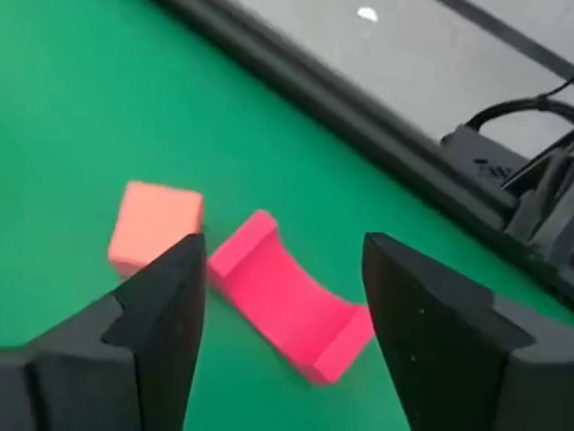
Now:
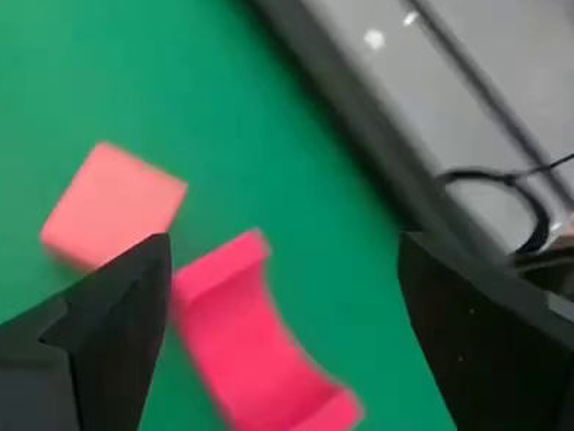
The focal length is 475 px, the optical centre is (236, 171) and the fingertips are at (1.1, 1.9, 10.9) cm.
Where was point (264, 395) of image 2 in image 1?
[299, 326]
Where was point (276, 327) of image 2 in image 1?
[300, 277]
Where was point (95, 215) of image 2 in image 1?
[142, 233]
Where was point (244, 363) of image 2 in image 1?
[282, 309]
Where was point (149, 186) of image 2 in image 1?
[175, 202]
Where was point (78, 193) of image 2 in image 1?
[125, 221]
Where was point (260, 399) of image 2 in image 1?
[296, 330]
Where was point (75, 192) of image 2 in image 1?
[122, 221]
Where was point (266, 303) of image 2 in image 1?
[287, 261]
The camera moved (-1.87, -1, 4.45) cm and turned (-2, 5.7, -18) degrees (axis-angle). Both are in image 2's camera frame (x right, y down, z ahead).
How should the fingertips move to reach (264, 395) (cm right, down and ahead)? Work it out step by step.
Match in image 1: (299, 326)
Lens distortion: small
Without the rotation = (299, 326) rotated by (2, -5.7, 18) degrees = (204, 312)
Disparity in y = 312 - 395 = -83 px
Pixels from centre = 312 - 171 = 141 px
Depth = (focal length * move down - pixels from centre * move ahead) / disparity = (475 * (-1) - 141 * 4.45) / (-83) = (-475 - 627.45) / (-83) = -1102.45 / (-83) = 13.3 cm
Right of the camera = (x - centre x) * depth / focal length = (264 - 236) * 13.3 / 475 = 0.8 cm
Down from the camera = (y - centre y) * depth / focal length = (395 - 171) * 13.3 / 475 = 6.3 cm
From the fingertips = (right, down, depth) - fingertips = (0.8, 6.3, 13.3) - (1.1, 1.9, 10.9) = (-0.3, 4.4, 2.4) cm
Between the fingers? no
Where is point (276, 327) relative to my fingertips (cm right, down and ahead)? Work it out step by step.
Match in image 1: (300, 277)
Lens distortion: small
Without the rotation = (300, 277) rotated by (2, -5.7, 18) degrees = (220, 267)
Disparity in y = 267 - 327 = -60 px
Pixels from centre = 267 - 171 = 96 px
Depth = (focal length * move down - pixels from centre * move ahead) / disparity = (475 * (-1) - 96 * 4.45) / (-60) = (-475 - 427.2) / (-60) = -902.2 / (-60) = 15.0 cm
Right of the camera = (x - centre x) * depth / focal length = (276 - 236) * 15.0 / 475 = 1.3 cm
Down from the camera = (y - centre y) * depth / focal length = (327 - 171) * 15.0 / 475 = 4.9 cm
From the fingertips = (right, down, depth) - fingertips = (1.3, 4.9, 15.0) - (1.1, 1.9, 10.9) = (0.2, 3.0, 4.1) cm
Between the fingers? no
